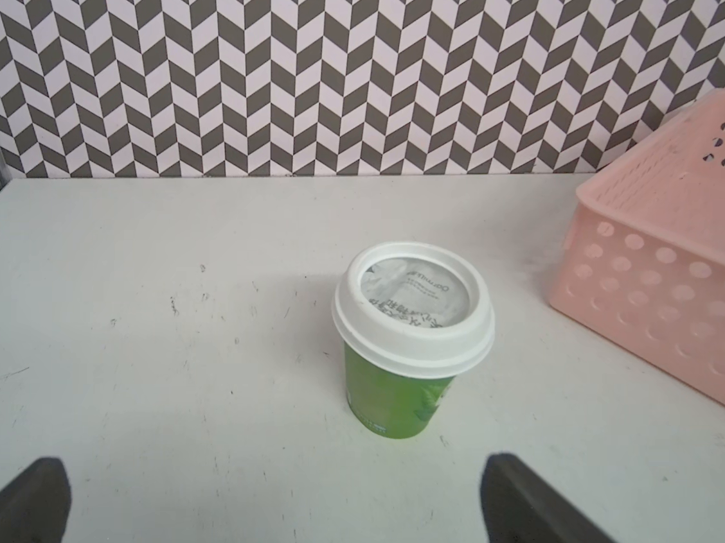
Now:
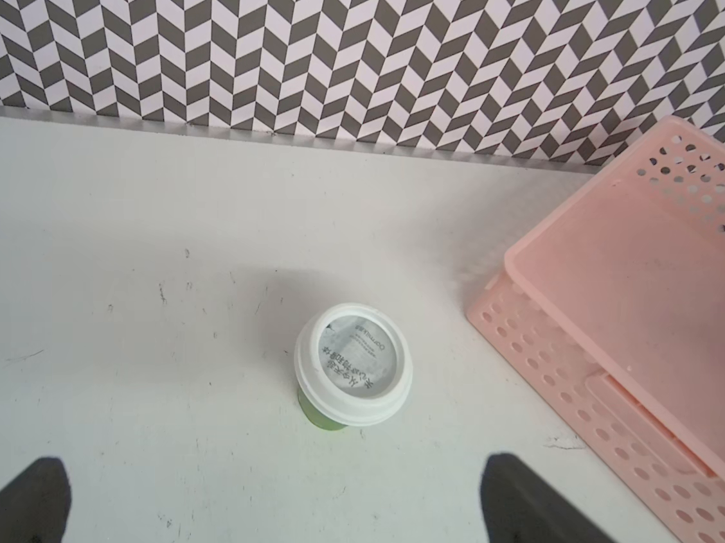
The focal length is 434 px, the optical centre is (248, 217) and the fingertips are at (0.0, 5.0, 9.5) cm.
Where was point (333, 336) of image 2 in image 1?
[379, 286]
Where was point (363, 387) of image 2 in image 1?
[429, 327]
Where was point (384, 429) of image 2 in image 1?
[474, 430]
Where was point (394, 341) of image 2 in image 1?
[461, 276]
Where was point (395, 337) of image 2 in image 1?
[461, 270]
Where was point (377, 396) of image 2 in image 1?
[451, 330]
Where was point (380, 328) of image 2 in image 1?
[439, 267]
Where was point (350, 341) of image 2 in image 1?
[402, 287]
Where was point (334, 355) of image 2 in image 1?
[384, 303]
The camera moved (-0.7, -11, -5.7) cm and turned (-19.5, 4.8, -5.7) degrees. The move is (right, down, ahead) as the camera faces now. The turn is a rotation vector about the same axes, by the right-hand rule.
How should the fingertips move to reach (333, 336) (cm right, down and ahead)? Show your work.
In image 1: (379, 286)
Lens distortion: small
With the camera's turn undone = (379, 286) rotated by (19.5, -4.8, 5.7) degrees = (340, 148)
Parallax in y = 148 - 336 = -188 px
Pixels from centre = 148 - 217 = -69 px
Depth = (focal length · move down - pixels from centre · move ahead) / parallax = (434 · (-11) - (-69) · (-5.7)) / (-188) = (-4774 - 393.3) / (-188) = -5167.3 / (-188) = 27.5 cm
Right of the camera ≈ 5.3 cm
Down from the camera ≈ 7.0 cm
Offset = (right, down, depth) - fingertips = (5.3, 7.0, 27.5) - (0.0, 5.0, 9.5) = (5.3, 2.0, 18.0) cm
Is that point where the fingertips would close? no
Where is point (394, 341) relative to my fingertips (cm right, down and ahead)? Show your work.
In image 1: (461, 276)
Lens distortion: small
With the camera's turn undone = (461, 276) rotated by (19.5, -4.8, 5.7) degrees = (419, 146)
Parallax in y = 146 - 341 = -195 px
Pixels from centre = 146 - 217 = -71 px
Depth = (focal length · move down - pixels from centre · move ahead) / parallax = (434 · (-11) - (-71) · (-5.7)) / (-195) = (-4774 - 404.7) / (-195) = -5178.7 / (-195) = 26.6 cm
Right of the camera ≈ 8.9 cm
Down from the camera ≈ 7.1 cm
Offset = (right, down, depth) - fingertips = (8.9, 7.1, 26.6) - (0.0, 5.0, 9.5) = (8.9, 2.1, 17.1) cm
Is that point where the fingertips would close? no
